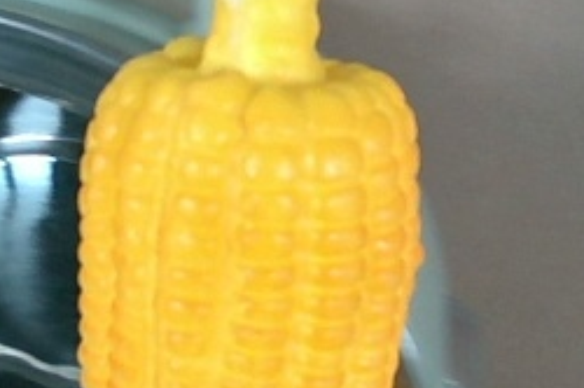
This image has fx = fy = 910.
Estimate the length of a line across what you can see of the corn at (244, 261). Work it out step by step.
Real span ≈ 4.5 cm
Opposite edges: (80, 261), (421, 261)
Span in the image = 421 - 80 = 341 px
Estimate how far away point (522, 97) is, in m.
0.29
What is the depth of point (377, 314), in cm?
11.6
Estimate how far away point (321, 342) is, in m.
0.11
